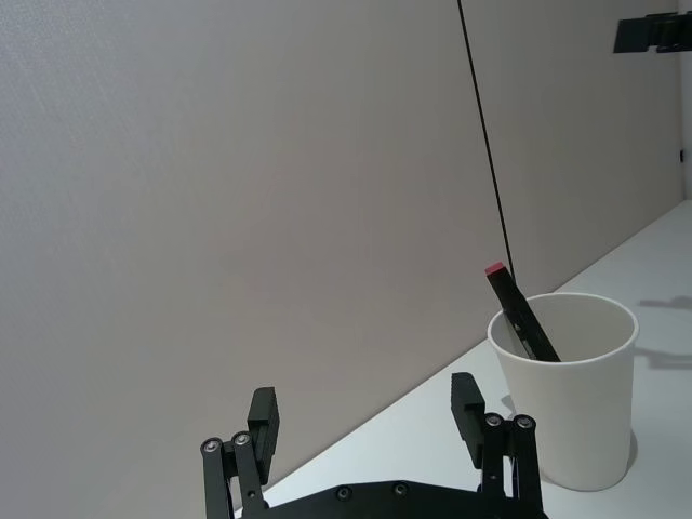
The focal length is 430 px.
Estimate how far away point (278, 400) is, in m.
0.360
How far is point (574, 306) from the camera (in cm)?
30.3
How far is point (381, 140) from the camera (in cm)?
38.2
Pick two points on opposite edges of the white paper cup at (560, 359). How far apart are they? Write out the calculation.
Actual size ≈ 13.0 cm
Endpoints: (552, 479), (565, 294)
Size in pixels = √((565 - 552)² + (479 - 294)²) = 185 px
